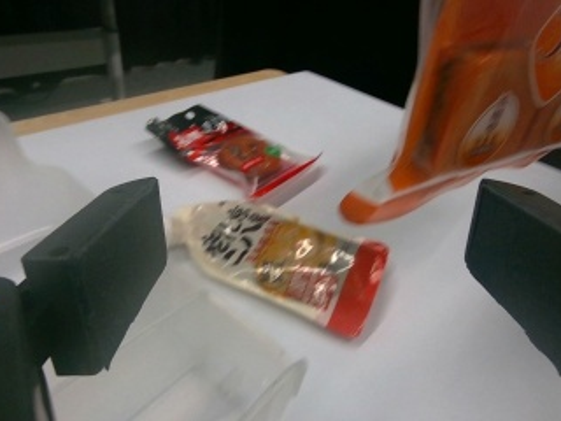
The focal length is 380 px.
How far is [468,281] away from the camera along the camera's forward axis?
0.981 ft

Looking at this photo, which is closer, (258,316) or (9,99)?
(258,316)

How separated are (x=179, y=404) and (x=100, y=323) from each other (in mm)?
149

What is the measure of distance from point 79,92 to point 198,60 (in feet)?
2.88

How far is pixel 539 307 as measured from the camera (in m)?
0.07

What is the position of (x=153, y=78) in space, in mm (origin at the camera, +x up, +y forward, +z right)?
(808, 2341, -774)

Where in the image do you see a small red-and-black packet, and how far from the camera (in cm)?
[228,153], 36.6 cm

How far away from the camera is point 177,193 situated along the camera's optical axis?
13.39 inches

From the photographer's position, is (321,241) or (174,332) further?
(321,241)

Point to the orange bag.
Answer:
[500, 97]

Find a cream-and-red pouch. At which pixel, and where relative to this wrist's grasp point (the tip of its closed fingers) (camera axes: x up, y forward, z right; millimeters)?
(281,264), offset (-41, 155, -7)

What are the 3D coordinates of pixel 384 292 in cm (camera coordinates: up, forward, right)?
(-6.0, 27.9, 7.7)

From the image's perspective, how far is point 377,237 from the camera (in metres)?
0.33

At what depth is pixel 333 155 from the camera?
43.7 centimetres

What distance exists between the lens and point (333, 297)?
0.25 meters

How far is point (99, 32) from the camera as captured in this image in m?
1.72

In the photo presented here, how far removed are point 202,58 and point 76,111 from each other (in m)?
2.39

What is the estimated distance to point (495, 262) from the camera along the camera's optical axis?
0.09 metres

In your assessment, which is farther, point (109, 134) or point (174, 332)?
point (109, 134)

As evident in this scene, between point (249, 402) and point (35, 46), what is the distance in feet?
6.09
